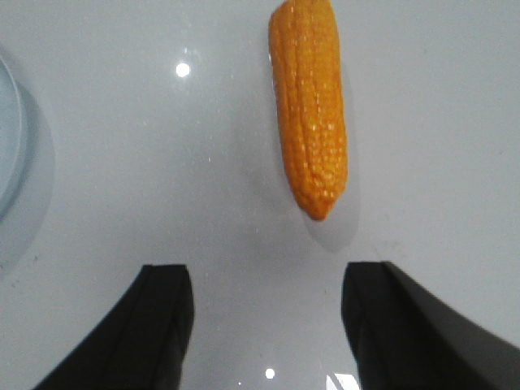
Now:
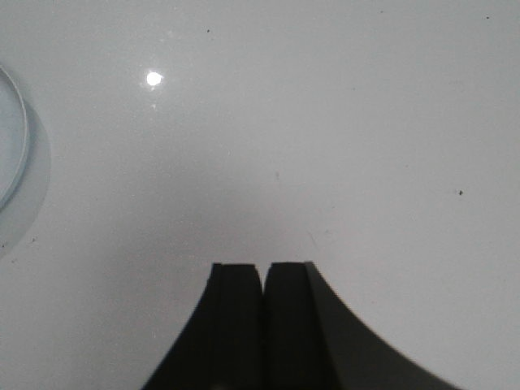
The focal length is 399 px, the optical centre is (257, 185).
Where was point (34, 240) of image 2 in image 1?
[37, 256]
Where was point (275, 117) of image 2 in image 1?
hidden
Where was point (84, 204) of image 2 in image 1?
[95, 210]
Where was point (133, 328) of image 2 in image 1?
hidden
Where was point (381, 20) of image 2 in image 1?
out of view
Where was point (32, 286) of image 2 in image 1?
[36, 313]
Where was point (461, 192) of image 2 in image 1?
out of view
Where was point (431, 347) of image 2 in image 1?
out of view
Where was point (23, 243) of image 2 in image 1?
[24, 260]
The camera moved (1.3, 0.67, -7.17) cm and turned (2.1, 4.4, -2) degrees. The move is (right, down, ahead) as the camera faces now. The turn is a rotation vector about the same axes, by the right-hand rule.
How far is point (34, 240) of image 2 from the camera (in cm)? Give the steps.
Same point in image 1: (37, 256)
Lens distortion: small
With the camera's turn undone = (37, 256) rotated by (-2.1, -4.4, 2) degrees = (-9, 266)
Shift in x = -9 - 34 = -43 px
Pixels from centre = -9 - 257 = -266 px
Depth = (focal length * move right - pixels from centre * move ahead) / shift = (399 * 1.3 - (-266) * (-7.17)) / (-43) = (518.7 - 1907.22) / (-43) = -1388.52 / (-43) = 32.3 cm
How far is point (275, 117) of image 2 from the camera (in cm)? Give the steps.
Same point in image 1: hidden, so can't triangulate
Depth by eye ~ 35.0 cm
